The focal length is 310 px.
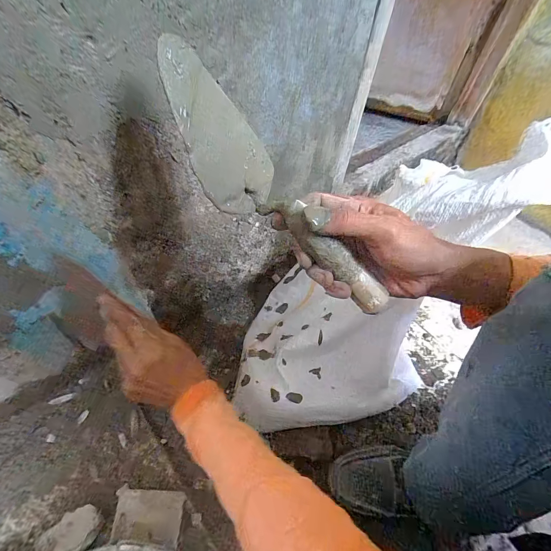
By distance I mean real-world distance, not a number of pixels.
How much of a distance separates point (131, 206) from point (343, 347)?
1.351ft

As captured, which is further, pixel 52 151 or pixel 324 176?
pixel 324 176

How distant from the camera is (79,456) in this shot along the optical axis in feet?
1.650

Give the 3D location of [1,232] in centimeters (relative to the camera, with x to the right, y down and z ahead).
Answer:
(-29.2, -4.6, 32.7)

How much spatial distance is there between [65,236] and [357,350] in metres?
0.482

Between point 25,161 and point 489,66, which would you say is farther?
point 489,66

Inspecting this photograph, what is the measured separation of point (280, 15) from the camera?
352 mm

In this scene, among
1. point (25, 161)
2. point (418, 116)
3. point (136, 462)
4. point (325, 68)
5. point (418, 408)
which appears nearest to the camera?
point (25, 161)

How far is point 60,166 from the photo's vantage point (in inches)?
12.52

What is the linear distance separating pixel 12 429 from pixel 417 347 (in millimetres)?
807

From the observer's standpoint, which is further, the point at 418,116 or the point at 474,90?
the point at 418,116

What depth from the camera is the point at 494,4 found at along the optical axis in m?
0.832

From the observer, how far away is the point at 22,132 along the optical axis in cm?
28.1

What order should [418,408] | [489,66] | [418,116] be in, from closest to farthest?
[418,408] → [489,66] → [418,116]

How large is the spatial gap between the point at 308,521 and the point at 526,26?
1228mm

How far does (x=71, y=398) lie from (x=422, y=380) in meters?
0.694

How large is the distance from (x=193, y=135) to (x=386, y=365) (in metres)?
0.505

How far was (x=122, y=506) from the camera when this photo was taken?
403 millimetres

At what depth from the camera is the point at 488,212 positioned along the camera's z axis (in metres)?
0.369

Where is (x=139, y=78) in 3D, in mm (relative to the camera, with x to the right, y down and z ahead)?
(-136, -197, 306)

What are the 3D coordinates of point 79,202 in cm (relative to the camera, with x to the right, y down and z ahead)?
(-22.8, -8.5, 35.8)

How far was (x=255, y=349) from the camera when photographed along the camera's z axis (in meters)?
0.607

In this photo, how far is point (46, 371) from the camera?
0.515m
